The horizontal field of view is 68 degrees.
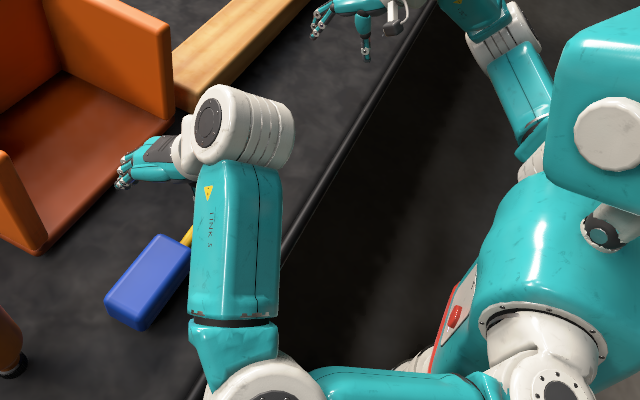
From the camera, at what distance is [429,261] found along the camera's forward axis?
1804mm

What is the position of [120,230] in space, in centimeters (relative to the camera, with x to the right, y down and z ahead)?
(-29.2, 4.5, 70.0)

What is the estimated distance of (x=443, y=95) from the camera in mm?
2393

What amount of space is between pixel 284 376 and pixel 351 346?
4.275 ft

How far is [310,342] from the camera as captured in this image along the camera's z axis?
1.535 m

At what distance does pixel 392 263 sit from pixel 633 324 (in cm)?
138.5

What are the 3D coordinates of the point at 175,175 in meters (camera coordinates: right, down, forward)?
(-0.121, -0.021, 0.402)

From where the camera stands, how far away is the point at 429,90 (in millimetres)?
2394

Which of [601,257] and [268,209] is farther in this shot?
[601,257]

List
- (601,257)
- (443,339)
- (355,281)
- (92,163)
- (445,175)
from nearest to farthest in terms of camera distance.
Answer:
(601,257) < (443,339) < (92,163) < (355,281) < (445,175)

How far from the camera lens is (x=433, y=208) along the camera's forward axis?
1957 millimetres

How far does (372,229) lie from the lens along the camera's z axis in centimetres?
183.7

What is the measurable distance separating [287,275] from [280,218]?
1.335m

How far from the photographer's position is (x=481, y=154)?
86.60 inches

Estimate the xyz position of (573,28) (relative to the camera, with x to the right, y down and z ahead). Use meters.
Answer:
(1.611, -1.090, 3.042)

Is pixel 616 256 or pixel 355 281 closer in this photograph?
pixel 616 256

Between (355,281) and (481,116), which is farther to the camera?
(481,116)

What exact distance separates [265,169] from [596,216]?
0.930 feet

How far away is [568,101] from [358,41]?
81.4 centimetres

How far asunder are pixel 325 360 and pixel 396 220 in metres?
0.634

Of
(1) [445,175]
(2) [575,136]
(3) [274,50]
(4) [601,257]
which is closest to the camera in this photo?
(2) [575,136]

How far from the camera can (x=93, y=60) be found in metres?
0.768

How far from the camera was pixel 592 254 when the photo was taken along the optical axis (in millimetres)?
412
